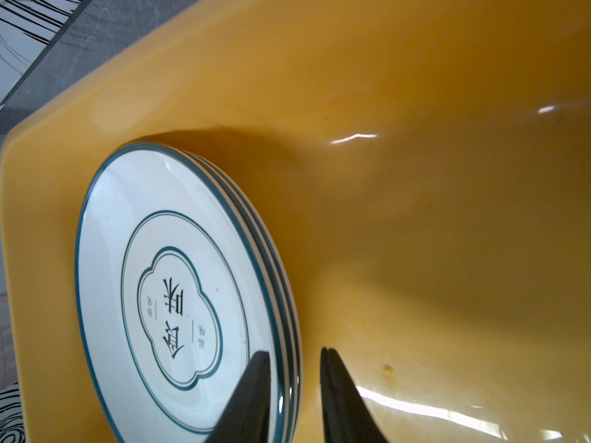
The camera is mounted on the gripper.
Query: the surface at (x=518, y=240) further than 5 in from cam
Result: no
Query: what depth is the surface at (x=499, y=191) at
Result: 3.6 in
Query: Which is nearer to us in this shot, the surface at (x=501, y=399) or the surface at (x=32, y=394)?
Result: the surface at (x=501, y=399)
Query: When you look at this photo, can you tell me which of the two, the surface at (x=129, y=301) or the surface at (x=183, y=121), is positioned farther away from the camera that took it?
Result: the surface at (x=129, y=301)
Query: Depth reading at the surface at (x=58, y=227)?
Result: 7.3 in
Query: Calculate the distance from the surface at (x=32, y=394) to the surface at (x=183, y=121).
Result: 8.6 in
